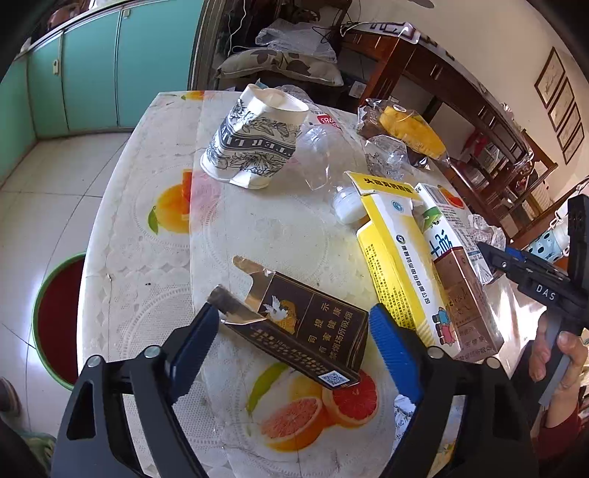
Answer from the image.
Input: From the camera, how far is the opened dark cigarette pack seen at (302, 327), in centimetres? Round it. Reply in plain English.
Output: The distance from the camera to the opened dark cigarette pack seen at (302, 327) is 12 centimetres.
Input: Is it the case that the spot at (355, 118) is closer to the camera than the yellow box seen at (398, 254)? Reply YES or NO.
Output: NO.
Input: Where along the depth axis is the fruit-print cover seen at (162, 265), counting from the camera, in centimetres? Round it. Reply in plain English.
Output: Measured from the camera, the fruit-print cover seen at (162, 265) is 12 centimetres away.
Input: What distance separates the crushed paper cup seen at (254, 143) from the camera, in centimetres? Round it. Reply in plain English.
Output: The range from the camera to the crushed paper cup seen at (254, 143) is 15 centimetres.
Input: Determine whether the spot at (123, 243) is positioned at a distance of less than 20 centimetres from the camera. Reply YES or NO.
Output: YES.
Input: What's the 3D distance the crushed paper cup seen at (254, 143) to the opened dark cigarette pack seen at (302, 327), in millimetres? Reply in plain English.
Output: A straight line from the crushed paper cup seen at (254, 143) to the opened dark cigarette pack seen at (302, 327) would be 130 millimetres long.
